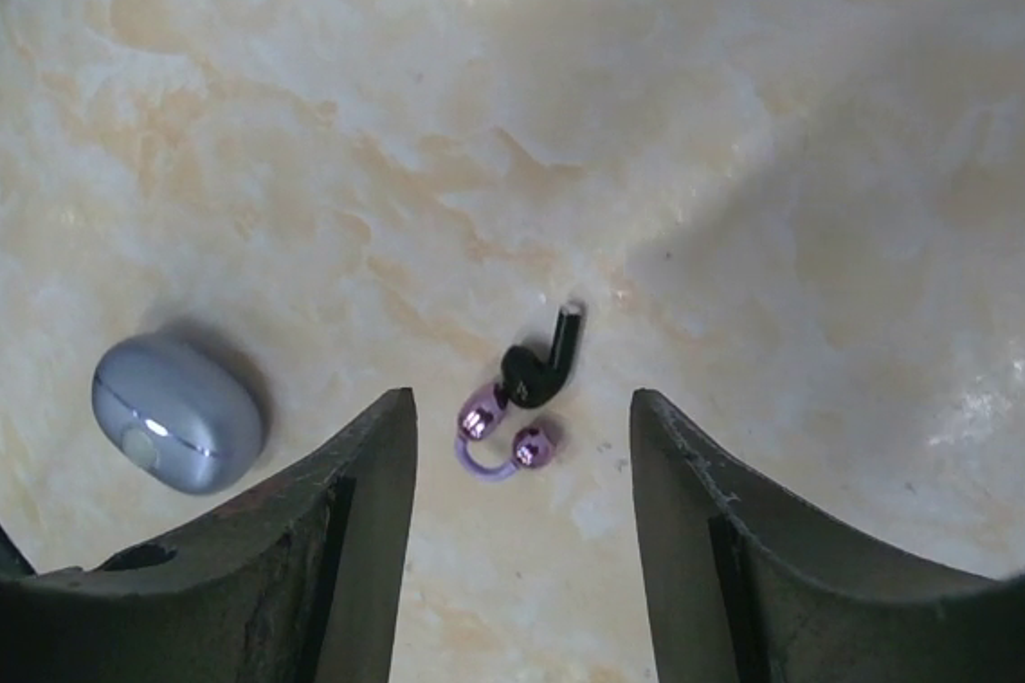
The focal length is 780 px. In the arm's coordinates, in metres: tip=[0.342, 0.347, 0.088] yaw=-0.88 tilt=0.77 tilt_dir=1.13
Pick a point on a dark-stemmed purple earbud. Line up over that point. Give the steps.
Dark-stemmed purple earbud: at (528, 377)
Spot straight below the gripper: (622, 329)
Error right in the image ~ -0.024 m
Error up in the image ~ -0.015 m
Image right, in the arm's axes = (cos(yaw), sin(yaw)) = (cos(-0.88), sin(-0.88)) = (0.637, -0.771)
Image up, in the arm's axes = (-sin(yaw), cos(yaw)) = (0.771, 0.637)
Move = error right * image right + error up * image up = -0.024 * (0.637, -0.771) + (-0.015) * (0.771, 0.637) = (-0.027, 0.009) m
Goal = tip + move = (0.342, 0.347) + (-0.027, 0.009) = (0.315, 0.356) m
Distance to move = sqrt((-0.027)**2 + 0.009**2) = 0.028 m
Lined up before the move (within 0.02 m)? 0.028 >= 0.02, so no
